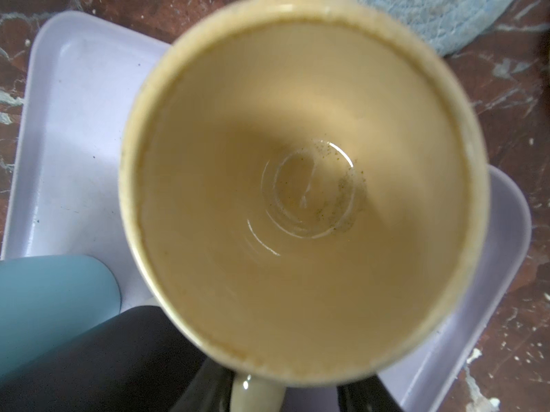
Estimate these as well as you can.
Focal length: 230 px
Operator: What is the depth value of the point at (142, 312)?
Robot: 12.8 cm
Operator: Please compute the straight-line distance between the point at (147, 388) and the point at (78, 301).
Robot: 9.0 cm
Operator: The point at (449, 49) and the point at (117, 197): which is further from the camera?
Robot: the point at (117, 197)
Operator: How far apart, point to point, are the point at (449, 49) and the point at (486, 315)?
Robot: 12.8 cm
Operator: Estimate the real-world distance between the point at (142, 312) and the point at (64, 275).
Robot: 6.6 cm
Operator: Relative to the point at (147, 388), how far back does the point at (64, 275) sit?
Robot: 5.8 cm
